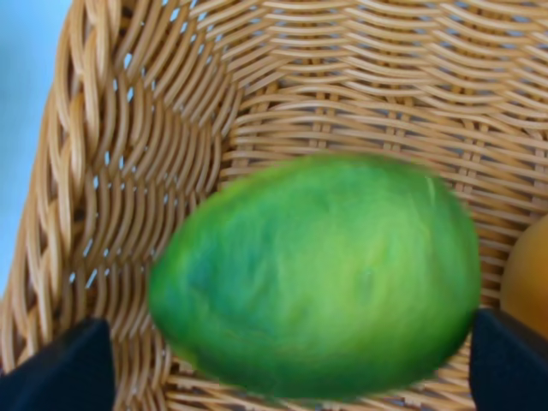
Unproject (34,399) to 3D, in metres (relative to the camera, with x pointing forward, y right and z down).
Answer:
(0.084, -0.038, 0.030)

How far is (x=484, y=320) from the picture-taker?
109 mm

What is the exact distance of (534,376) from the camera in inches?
3.46

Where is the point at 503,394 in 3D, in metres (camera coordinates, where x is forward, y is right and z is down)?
(0.097, 0.043, 0.034)

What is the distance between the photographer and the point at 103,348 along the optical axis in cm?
10.6

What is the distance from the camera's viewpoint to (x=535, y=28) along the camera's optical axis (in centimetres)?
17.4

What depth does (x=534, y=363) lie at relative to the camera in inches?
3.56

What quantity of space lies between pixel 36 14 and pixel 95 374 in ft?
0.566

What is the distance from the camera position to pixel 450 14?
0.577ft

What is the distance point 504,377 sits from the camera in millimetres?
96

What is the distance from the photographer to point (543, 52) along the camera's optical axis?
0.176 metres

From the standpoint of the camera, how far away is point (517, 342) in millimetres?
98

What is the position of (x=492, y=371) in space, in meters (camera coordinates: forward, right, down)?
(0.101, 0.043, 0.031)
